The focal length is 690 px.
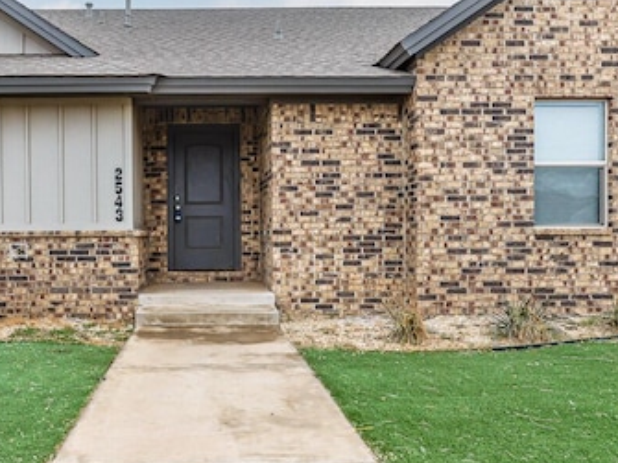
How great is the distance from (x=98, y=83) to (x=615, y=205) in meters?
6.65

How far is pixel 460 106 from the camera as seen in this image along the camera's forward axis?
909cm

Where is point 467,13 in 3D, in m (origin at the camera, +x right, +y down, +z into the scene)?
(1.87, -2.63, 8.84)

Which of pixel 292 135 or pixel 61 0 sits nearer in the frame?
pixel 292 135

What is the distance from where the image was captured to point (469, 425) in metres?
4.54

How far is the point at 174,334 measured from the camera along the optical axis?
7.71m

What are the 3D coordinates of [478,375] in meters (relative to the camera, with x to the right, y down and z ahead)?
(1.41, 1.22, 6.09)

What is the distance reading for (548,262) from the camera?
9303 millimetres

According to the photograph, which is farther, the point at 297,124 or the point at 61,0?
the point at 61,0

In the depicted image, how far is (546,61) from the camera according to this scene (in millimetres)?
9237

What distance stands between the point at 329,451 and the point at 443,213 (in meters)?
5.50

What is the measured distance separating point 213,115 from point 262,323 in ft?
12.7

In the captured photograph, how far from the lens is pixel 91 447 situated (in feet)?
12.7

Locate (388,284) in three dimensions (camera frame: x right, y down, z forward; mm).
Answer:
(1028, 723, 9469)

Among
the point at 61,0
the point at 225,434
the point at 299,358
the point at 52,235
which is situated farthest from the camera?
the point at 61,0

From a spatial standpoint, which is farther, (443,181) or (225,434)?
(443,181)

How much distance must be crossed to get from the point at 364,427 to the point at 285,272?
4.75 metres

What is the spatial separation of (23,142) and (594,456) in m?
7.25

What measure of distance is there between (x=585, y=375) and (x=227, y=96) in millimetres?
5451

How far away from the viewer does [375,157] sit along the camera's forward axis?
944 centimetres

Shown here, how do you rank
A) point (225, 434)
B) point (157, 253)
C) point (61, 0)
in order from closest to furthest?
point (225, 434)
point (157, 253)
point (61, 0)

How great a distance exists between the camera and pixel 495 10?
359 inches

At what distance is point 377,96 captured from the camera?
9.36 m
